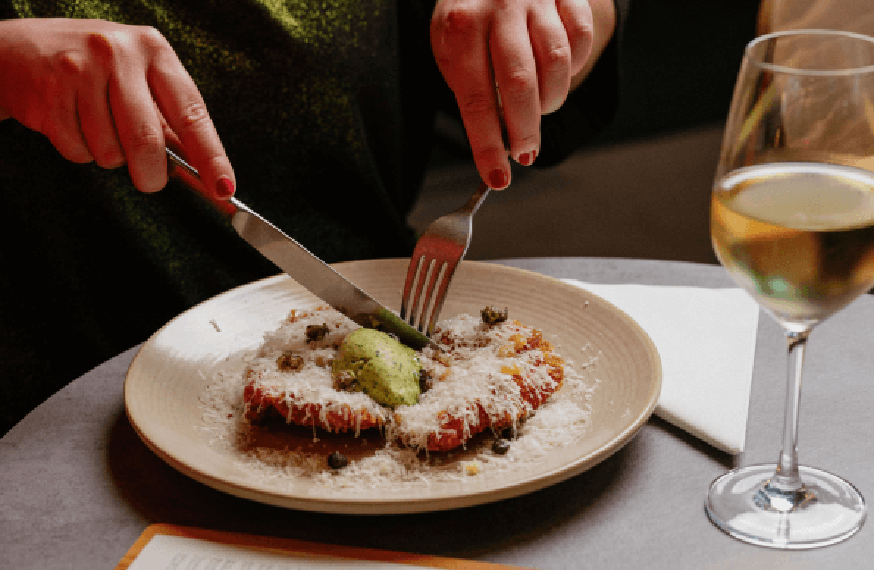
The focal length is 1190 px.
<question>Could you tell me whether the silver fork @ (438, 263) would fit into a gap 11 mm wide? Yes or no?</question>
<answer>No.</answer>
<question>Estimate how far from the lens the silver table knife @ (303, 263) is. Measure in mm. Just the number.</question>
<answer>607</answer>
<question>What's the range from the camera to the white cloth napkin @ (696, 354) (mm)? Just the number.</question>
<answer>616</answer>
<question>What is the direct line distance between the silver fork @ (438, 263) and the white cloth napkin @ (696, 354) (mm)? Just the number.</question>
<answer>145</answer>
